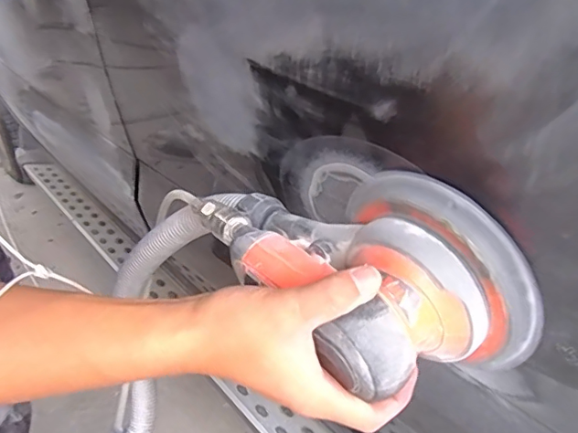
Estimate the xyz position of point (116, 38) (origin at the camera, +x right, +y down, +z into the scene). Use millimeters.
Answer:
(-201, -208, 603)

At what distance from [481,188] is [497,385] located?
0.155 m

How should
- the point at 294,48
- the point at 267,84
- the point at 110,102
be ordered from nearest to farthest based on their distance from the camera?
the point at 294,48
the point at 267,84
the point at 110,102

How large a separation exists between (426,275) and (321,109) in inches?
5.49

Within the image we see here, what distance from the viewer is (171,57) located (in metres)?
0.507

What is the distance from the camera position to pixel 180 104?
0.537 metres

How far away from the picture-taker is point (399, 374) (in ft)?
0.924

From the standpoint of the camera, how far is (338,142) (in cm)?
36.1

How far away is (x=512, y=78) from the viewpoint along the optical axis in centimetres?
24.4

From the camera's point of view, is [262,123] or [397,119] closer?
[397,119]

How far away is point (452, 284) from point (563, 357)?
0.078 meters

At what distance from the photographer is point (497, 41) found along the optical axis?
0.794 ft

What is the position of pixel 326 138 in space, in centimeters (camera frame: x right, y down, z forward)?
(2.7, -5.6, 36.9)

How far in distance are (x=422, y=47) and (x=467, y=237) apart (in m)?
0.107

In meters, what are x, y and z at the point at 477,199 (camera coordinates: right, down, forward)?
(0.106, -0.009, 0.285)

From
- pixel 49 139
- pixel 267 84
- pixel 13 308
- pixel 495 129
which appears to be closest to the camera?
pixel 495 129

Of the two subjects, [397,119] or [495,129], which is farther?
[397,119]

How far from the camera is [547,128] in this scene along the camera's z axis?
0.786 ft

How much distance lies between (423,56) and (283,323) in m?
0.165

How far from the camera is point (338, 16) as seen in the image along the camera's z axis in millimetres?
315

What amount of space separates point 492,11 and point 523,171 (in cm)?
8.0

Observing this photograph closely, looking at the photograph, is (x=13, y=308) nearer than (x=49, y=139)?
Yes

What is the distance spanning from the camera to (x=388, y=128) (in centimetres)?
31.8
